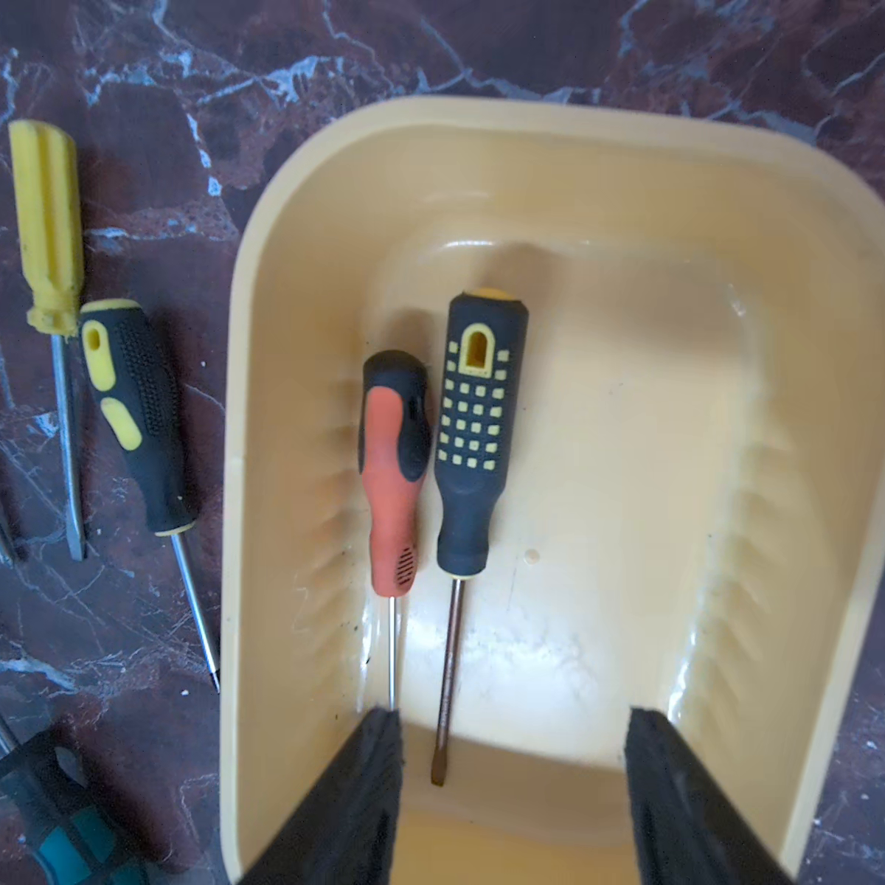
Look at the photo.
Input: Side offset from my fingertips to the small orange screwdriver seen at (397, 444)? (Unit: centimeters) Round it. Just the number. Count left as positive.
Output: 4
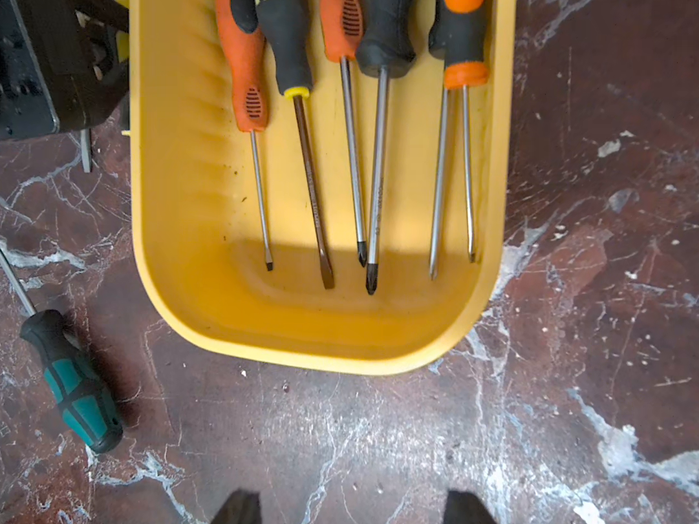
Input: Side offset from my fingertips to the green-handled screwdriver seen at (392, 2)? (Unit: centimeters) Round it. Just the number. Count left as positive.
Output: -2
